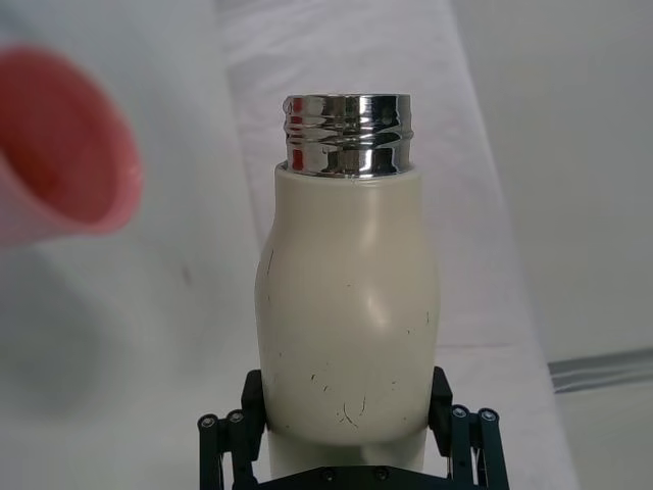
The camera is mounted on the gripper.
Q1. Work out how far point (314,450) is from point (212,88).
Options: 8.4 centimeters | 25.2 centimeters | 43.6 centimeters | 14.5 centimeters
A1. 43.6 centimeters

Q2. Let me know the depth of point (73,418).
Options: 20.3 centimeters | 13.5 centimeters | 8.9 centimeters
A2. 20.3 centimeters

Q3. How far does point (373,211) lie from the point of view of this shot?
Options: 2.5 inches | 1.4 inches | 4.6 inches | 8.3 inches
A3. 4.6 inches

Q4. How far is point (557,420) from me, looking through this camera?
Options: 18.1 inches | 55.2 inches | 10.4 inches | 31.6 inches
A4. 18.1 inches

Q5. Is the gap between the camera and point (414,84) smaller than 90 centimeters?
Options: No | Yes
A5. Yes

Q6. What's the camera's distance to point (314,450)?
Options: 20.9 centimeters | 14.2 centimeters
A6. 14.2 centimeters

